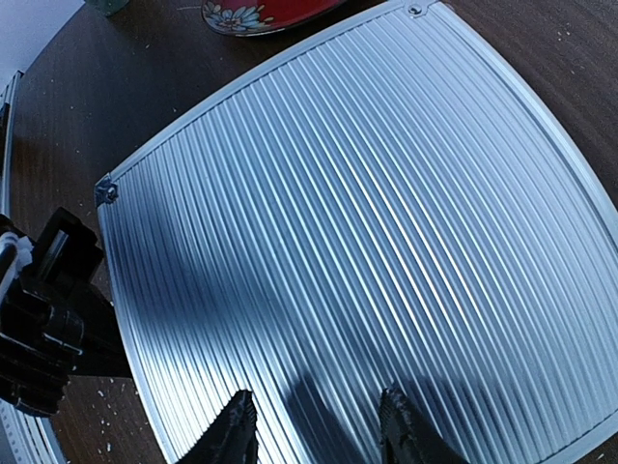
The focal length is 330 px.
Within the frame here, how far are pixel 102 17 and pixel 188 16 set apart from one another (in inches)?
8.96

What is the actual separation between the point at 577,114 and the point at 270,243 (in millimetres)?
195

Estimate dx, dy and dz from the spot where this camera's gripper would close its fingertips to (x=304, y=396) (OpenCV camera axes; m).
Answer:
(-0.005, 0.000, 0.007)

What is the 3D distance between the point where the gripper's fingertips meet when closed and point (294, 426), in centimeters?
1.6

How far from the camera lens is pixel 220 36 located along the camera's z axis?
241 millimetres

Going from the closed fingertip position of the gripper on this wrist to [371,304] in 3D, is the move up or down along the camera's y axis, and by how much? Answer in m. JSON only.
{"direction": "up", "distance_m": 0.032}

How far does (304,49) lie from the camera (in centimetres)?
12.9

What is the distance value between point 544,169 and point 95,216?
0.30 m

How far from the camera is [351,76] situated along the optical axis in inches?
4.67

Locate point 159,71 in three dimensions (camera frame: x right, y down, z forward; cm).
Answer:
(-14.1, -14.5, 25.4)

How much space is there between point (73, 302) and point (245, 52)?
0.21m

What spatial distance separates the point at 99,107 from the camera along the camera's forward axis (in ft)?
0.90

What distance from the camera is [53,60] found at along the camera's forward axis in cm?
37.2

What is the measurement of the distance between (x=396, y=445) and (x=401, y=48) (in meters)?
0.14

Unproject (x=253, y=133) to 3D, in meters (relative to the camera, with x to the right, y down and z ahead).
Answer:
(-0.024, -0.038, 0.125)

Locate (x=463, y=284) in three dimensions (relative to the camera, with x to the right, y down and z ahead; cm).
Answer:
(4.6, 1.7, 9.2)

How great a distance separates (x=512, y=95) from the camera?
0.10 m

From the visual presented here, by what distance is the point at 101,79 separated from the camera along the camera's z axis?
289 mm

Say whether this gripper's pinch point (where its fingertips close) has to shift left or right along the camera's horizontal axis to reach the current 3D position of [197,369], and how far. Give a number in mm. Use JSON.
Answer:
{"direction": "left", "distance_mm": 46}

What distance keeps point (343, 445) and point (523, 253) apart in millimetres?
85

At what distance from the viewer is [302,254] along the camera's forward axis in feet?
0.36

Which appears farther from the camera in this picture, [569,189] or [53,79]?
[53,79]

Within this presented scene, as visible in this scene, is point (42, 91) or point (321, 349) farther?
point (42, 91)

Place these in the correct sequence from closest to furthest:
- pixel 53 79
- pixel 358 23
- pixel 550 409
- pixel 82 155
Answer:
pixel 550 409 → pixel 358 23 → pixel 82 155 → pixel 53 79

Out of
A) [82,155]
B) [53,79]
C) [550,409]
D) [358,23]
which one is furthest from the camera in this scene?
[53,79]

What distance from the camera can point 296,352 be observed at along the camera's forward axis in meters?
0.10

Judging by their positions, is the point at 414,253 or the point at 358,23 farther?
the point at 358,23
